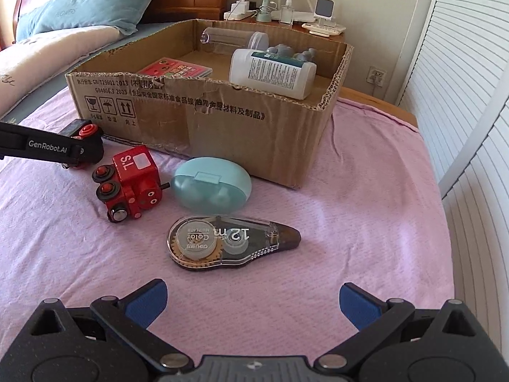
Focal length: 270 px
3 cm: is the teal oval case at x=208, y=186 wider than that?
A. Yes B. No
A. Yes
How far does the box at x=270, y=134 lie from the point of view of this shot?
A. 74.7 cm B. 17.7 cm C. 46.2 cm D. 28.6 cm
B. 17.7 cm
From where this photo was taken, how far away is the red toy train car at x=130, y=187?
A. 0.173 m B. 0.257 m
A. 0.173 m
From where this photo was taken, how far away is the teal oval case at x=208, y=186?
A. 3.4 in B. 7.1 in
B. 7.1 in
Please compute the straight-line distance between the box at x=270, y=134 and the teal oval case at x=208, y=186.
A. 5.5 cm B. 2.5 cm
A. 5.5 cm
